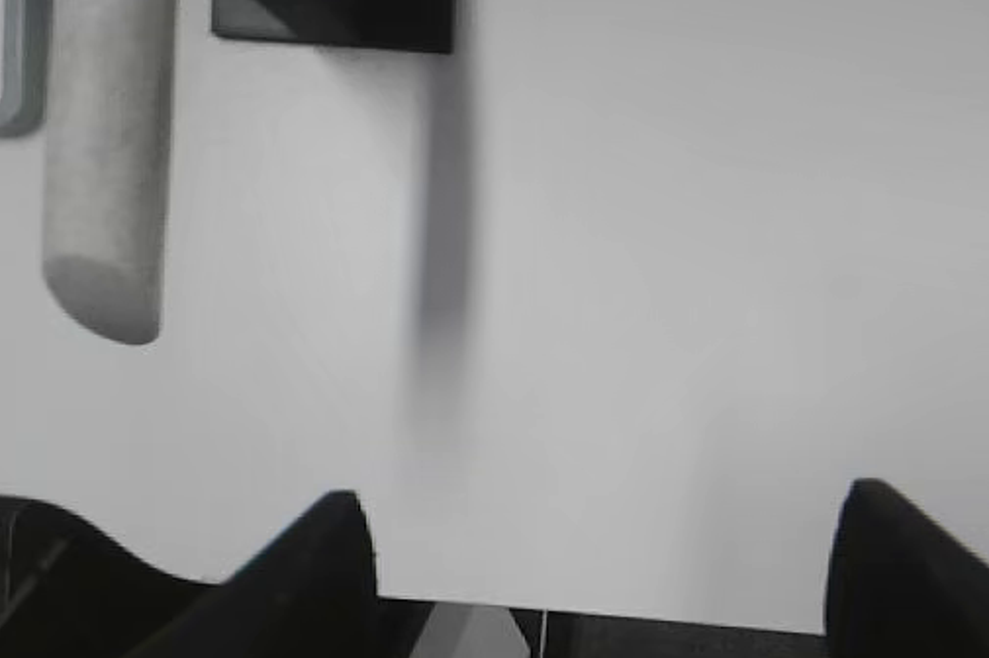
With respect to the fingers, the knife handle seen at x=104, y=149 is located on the left.
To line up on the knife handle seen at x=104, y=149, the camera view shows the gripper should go up.
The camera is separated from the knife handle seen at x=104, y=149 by 6.9 inches.
